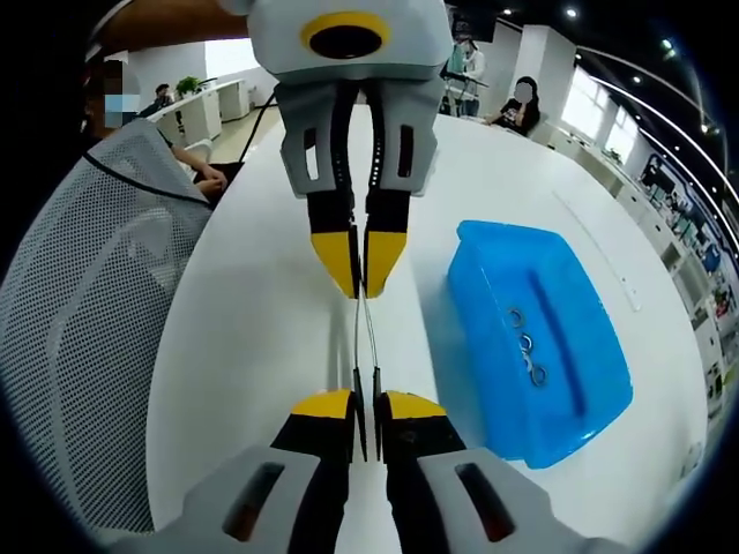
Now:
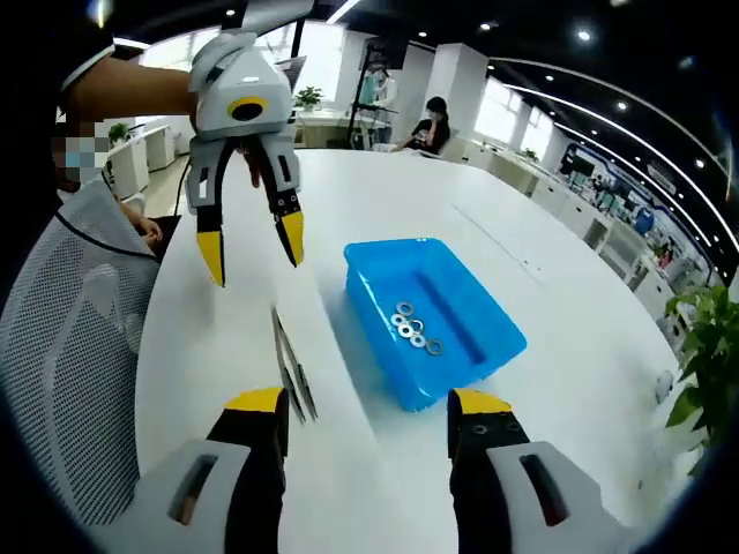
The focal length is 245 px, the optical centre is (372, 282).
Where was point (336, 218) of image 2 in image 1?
[435, 184]
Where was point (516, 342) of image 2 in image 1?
[624, 391]
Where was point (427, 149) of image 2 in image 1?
[516, 129]
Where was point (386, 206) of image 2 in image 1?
[489, 180]
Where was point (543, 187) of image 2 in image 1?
[626, 194]
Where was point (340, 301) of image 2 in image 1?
[438, 291]
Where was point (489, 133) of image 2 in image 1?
[575, 124]
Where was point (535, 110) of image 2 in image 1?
[621, 110]
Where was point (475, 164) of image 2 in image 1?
[566, 154]
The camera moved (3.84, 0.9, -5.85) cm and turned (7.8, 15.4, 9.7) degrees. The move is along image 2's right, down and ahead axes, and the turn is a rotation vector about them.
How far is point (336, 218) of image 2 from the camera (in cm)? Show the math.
Same point in image 1: (435, 184)
Lens distortion: too large to triangulate
Estimated depth: about 38.8 cm
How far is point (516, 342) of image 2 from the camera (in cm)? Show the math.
Same point in image 1: (624, 391)
Lens distortion: too large to triangulate
Estimated depth: about 19.0 cm
